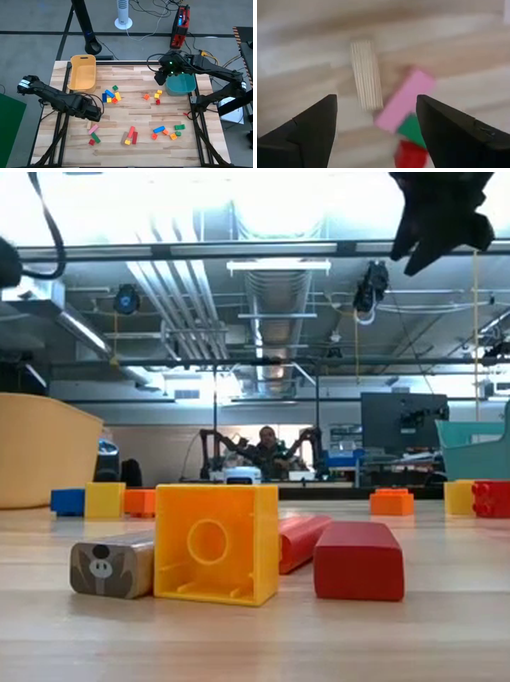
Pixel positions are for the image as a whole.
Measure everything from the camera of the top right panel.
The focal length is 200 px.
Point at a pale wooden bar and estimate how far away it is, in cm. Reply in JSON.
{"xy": [366, 75], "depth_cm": 20.3}
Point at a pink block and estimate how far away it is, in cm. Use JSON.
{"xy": [405, 99], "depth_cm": 20.8}
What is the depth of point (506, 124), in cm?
22.8
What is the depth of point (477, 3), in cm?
17.5
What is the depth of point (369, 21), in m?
0.18
